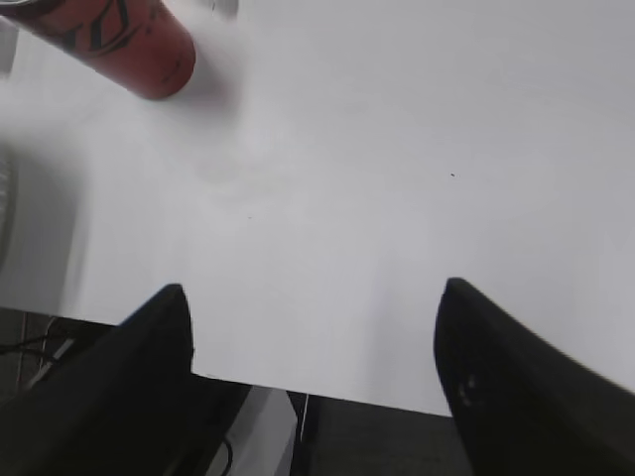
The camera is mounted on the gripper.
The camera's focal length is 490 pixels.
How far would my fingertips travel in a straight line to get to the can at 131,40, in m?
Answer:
0.192 metres
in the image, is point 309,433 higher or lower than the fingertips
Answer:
lower
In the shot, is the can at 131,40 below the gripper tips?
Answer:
no
